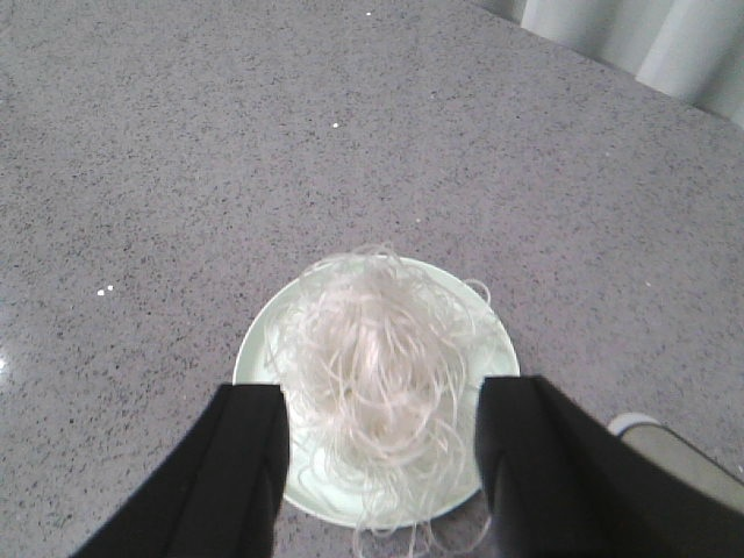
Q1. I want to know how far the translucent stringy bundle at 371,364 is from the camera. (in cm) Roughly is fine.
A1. About 30 cm from the camera.

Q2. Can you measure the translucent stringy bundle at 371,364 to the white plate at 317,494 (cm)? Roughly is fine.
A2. ~10 cm

